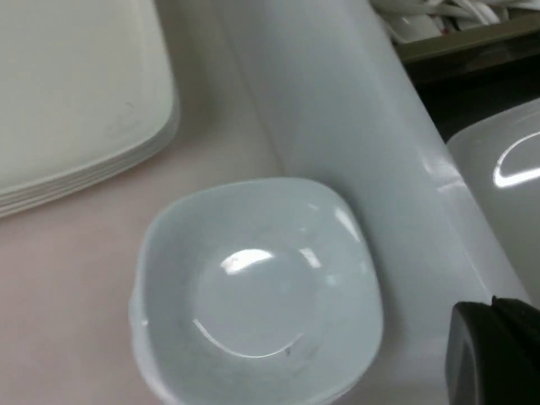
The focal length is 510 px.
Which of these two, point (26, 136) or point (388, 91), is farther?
point (26, 136)

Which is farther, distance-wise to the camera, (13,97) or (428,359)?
(13,97)

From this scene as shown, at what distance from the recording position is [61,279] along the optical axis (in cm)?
33.4

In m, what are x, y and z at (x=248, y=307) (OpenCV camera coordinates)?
(-0.012, 0.060, 0.289)

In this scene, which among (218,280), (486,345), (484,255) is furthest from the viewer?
(218,280)

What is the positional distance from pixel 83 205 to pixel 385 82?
0.720 ft

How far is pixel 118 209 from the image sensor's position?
1.179 ft

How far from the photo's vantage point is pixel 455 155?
0.41m

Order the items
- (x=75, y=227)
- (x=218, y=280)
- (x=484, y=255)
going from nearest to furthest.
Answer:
(x=484, y=255) → (x=218, y=280) → (x=75, y=227)

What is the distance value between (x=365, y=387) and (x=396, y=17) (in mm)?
285

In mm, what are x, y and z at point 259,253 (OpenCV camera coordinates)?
(-6, 30, 301)

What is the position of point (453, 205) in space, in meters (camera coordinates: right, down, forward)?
(0.088, 0.001, 0.239)

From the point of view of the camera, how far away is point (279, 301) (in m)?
0.29

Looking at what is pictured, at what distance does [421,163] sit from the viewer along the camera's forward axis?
0.25 m

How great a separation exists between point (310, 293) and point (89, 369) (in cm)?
14.2

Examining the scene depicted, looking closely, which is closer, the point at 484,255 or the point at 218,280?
the point at 484,255

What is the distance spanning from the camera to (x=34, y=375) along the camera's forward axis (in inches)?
12.17

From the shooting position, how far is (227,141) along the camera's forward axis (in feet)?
1.29

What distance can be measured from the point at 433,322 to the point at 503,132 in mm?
239

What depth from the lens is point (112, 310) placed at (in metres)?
0.33

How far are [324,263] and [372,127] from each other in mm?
83

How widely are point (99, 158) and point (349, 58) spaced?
16.0 centimetres

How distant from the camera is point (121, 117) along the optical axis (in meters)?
0.34
